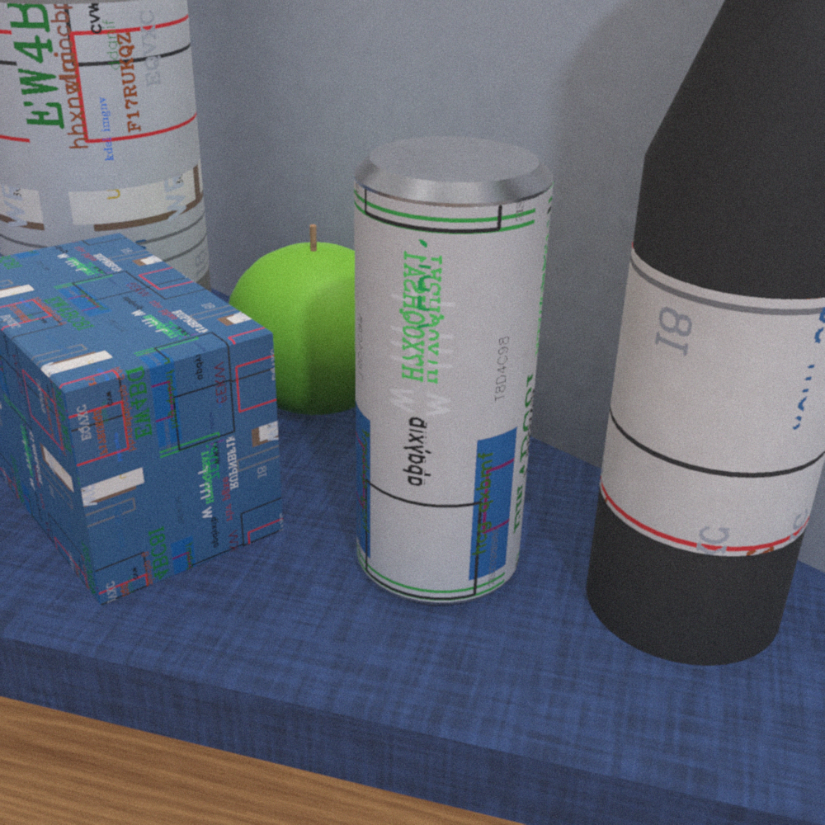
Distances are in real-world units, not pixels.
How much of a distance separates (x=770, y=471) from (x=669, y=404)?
1.24 inches

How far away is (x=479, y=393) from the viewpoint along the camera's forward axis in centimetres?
27.0

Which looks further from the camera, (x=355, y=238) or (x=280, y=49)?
(x=280, y=49)

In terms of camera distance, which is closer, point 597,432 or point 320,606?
point 320,606

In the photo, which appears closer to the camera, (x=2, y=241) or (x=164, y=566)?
(x=164, y=566)

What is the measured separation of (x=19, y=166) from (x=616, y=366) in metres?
0.24

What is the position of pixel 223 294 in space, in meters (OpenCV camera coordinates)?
(-0.099, -0.062, 0.522)

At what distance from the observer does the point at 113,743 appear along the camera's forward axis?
1228 mm

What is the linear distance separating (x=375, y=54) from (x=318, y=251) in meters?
0.08

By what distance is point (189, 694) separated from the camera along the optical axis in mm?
286

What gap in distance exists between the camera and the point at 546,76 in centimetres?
33.8

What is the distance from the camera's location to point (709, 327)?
24.1 cm

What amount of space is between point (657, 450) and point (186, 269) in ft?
0.78

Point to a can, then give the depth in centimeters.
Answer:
[445,360], 26.4 centimeters

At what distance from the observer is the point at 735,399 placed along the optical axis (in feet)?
0.81

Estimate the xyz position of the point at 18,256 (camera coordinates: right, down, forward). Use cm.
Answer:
(-14.0, -5.5, 35.4)

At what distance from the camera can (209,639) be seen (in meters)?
0.29

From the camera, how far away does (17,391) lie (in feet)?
1.02
